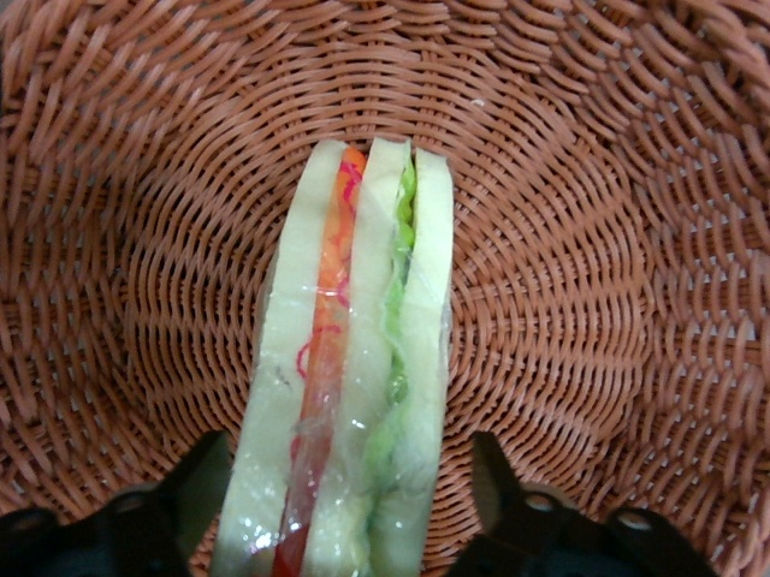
pre-approach end effector alignment for the basket at pixel (599, 126):
Right 89 millimetres, then up 111 millimetres
forward fingertip travel left to the basket at pixel (599, 126):
22 millimetres
